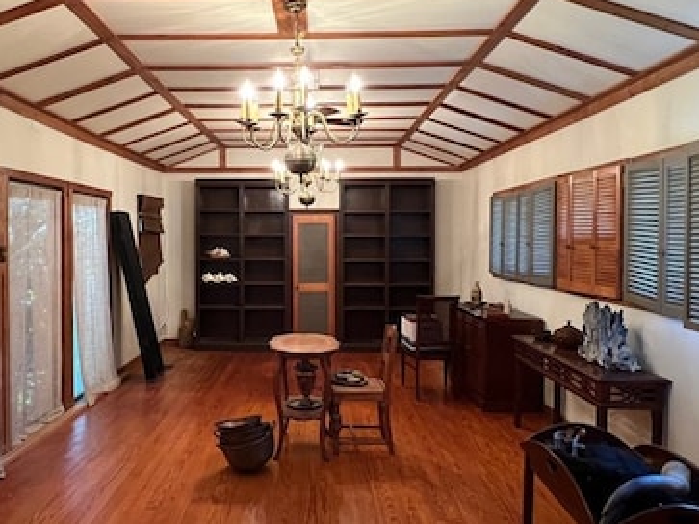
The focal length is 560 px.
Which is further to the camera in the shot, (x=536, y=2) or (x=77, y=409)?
(x=77, y=409)

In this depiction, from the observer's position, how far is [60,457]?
3710mm

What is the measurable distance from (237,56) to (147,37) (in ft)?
2.09

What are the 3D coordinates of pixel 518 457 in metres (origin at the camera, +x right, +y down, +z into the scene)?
(1.15, 1.35, 4.03)

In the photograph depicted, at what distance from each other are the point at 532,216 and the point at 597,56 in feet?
6.19

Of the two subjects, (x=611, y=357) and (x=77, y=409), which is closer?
(x=611, y=357)

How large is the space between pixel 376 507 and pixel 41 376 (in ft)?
9.23

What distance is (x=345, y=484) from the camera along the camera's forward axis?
3.47m

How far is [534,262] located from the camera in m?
5.08

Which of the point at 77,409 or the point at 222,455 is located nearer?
the point at 222,455

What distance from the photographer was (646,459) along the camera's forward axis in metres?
2.65

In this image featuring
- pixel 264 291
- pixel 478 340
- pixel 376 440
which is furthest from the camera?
pixel 264 291

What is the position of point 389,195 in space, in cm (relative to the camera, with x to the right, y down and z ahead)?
(51, -91, 760)

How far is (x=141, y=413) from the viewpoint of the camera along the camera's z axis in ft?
15.6

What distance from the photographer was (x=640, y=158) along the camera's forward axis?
11.6ft

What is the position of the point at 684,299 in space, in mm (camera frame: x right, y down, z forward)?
(1615, 179, 2911)

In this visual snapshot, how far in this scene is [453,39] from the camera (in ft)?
11.4

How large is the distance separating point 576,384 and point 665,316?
0.65m

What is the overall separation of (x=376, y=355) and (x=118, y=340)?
10.5 ft

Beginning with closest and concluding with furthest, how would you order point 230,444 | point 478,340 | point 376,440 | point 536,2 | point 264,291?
point 536,2, point 230,444, point 376,440, point 478,340, point 264,291

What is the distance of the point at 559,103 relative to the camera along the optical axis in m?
4.42

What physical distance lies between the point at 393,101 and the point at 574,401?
288 centimetres

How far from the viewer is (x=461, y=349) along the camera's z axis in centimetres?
556
